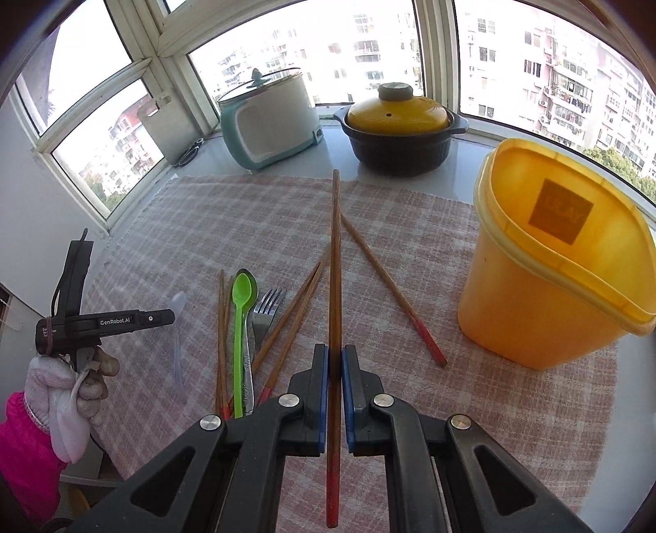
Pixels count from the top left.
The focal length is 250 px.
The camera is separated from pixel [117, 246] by 46.8 cm.
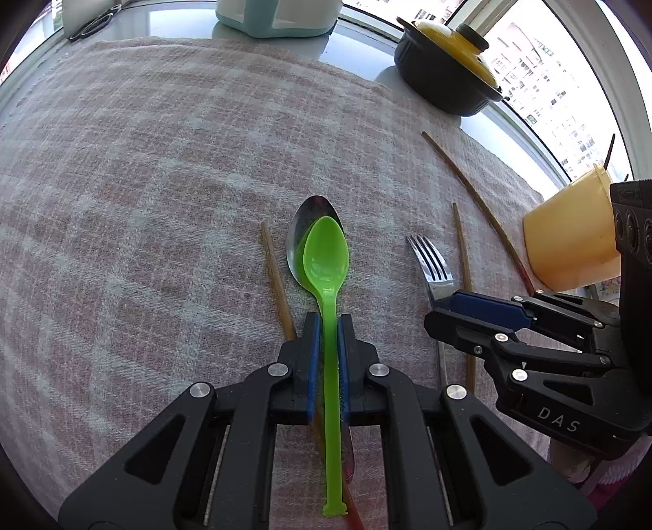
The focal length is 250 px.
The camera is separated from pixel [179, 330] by 11.5 cm.
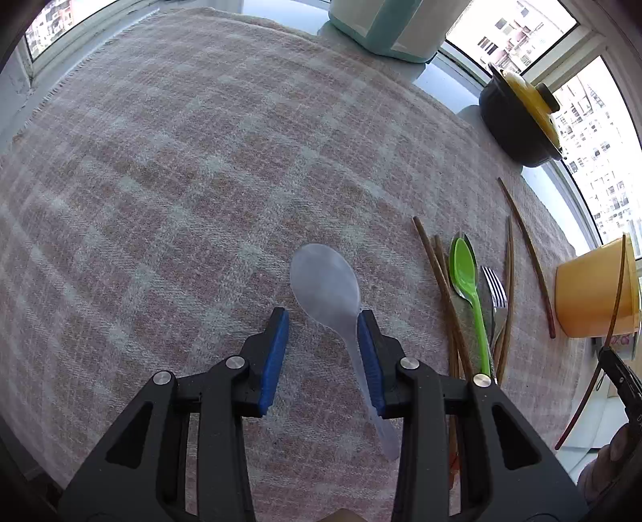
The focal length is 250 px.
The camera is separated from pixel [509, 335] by 18.9 cm.
